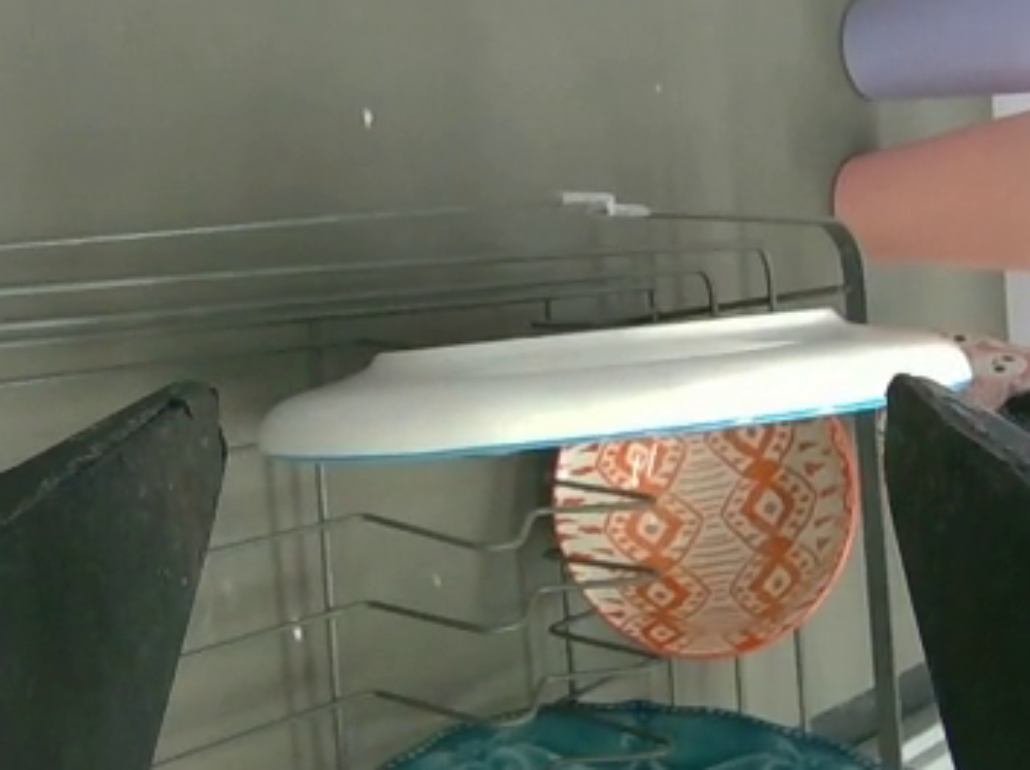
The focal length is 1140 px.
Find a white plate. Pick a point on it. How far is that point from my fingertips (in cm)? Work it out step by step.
Where the fingertips would meet: pixel (547, 405), depth ≈ 14.9 cm
White plate: pixel (509, 395), depth ≈ 24.9 cm
Forward = object depth − fingertip depth = 24.9 − 14.9 = 10.0 cm
Right of the fingertips ≈ -0.8 cm
Down from the fingertips ≈ 1.1 cm
Distance = √(forward² + right² + down²) = √(10.0² + (-0.8)² + 1.1²) = 10.1 cm
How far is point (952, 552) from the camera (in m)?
0.122
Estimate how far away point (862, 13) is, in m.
0.651
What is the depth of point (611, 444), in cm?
46.2
